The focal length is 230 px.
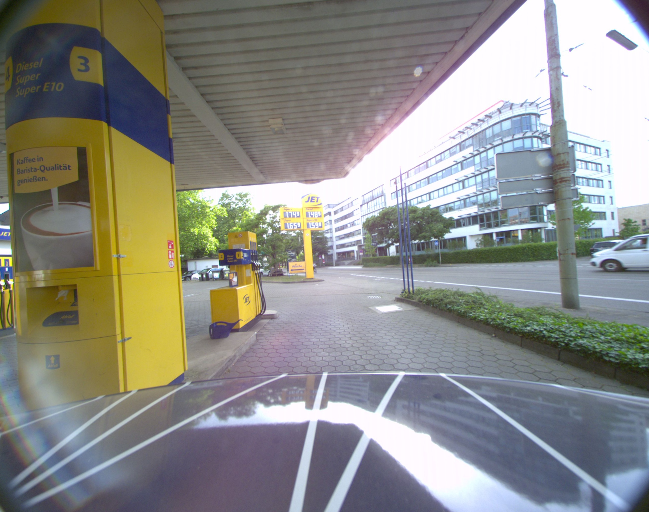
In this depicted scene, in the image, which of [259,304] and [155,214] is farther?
[259,304]

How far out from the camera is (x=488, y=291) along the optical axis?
10.4 metres

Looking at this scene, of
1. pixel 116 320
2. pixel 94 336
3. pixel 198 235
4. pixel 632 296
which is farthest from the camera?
pixel 198 235

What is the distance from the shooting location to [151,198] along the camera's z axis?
2.47m

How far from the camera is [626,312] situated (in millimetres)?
6207

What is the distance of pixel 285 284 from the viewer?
19004mm

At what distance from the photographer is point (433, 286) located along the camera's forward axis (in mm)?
13186

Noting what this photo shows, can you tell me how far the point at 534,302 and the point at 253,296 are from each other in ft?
30.9

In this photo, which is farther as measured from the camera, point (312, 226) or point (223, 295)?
point (312, 226)

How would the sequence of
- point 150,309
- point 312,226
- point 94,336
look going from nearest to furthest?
point 94,336 → point 150,309 → point 312,226

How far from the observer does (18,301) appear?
68.3 inches

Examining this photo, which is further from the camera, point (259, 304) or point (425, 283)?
point (425, 283)

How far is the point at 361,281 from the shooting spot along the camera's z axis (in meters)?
18.8

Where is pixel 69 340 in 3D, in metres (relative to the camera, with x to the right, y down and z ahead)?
(-1.97, 0.63, 1.75)

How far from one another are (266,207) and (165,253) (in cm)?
2465

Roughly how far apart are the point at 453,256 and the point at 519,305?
85.2 feet

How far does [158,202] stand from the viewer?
2.56 metres

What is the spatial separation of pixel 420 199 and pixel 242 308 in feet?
156

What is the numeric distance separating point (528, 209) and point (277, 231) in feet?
74.4

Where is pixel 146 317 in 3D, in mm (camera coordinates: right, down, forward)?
(-1793, 592, 2279)

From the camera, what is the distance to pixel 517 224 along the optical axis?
1227 inches

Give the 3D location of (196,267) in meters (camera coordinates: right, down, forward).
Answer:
(-20.34, 1.48, 35.77)

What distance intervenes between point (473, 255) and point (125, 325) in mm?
33032
